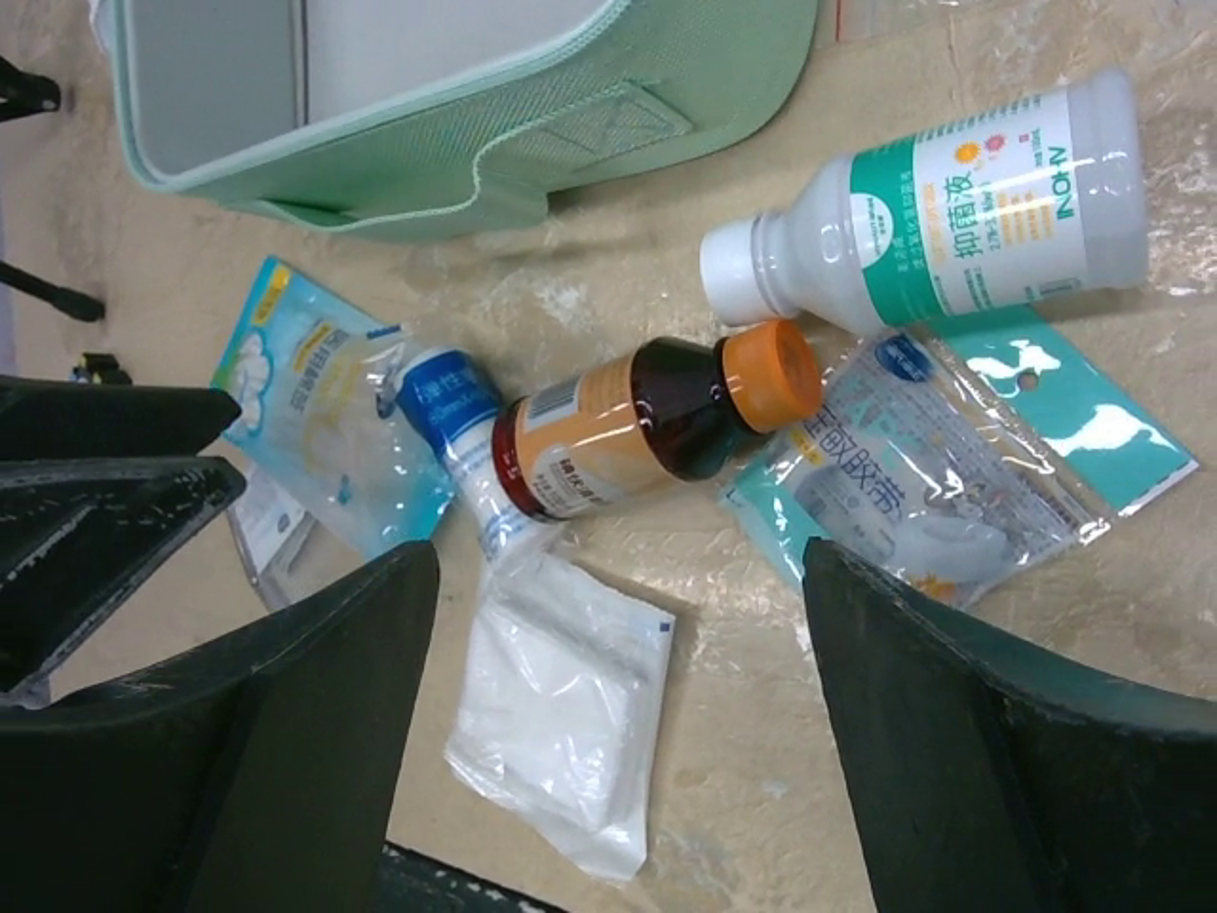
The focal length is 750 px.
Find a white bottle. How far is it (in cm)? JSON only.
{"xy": [1012, 204], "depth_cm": 15.1}
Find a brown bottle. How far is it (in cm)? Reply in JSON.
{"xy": [656, 417], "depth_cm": 20.6}
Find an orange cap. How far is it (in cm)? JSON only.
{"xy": [771, 369], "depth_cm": 19.4}
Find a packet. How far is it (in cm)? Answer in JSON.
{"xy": [301, 356], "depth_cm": 34.0}
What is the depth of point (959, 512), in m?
0.199
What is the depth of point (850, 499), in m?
0.209
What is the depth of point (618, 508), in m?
0.269
